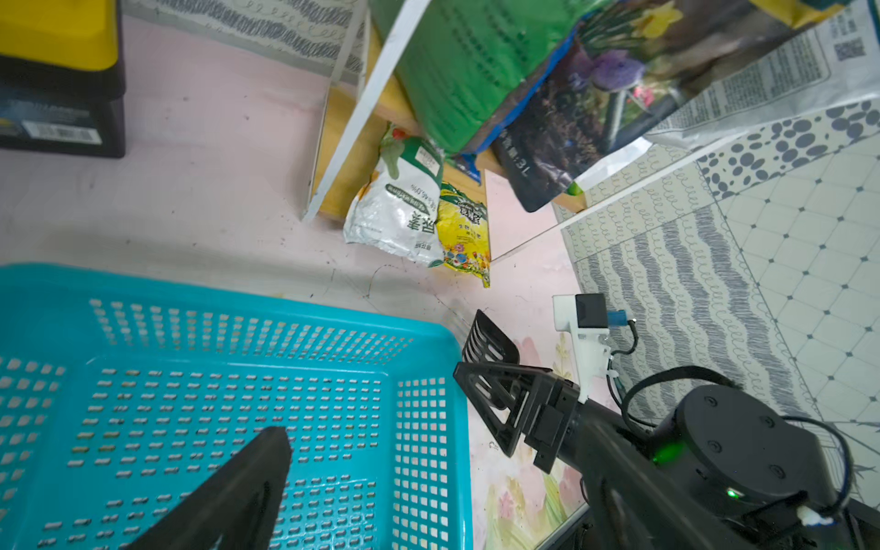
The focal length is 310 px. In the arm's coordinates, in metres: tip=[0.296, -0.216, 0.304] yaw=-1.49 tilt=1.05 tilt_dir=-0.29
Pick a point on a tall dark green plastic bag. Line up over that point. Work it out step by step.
Tall dark green plastic bag: pixel (475, 62)
Spot straight below the gripper: (286, 439)
Gap right in the picture ≈ 0.028 m
Gap up in the picture ≈ 0.199 m
Picture right, in the arm's axes = (cos(yaw), sin(yaw)) = (cos(-1.49), sin(-1.49)) = (0.081, -0.997)
Picture up, in the arm's axes = (-sin(yaw), cos(yaw)) = (0.997, 0.081)
Move = gap right × picture right + gap up × picture up = 0.028 × (0.081, -0.997) + 0.199 × (0.997, 0.081) = (0.201, -0.012) m
Target = tip + move = (0.296, -0.216) + (0.201, -0.012) = (0.497, -0.228) m
Length of the move = √(0.201² + (-0.012)²) = 0.201 m
Already lined up (within 0.02 m)? 0.201 ≥ 0.02, so no
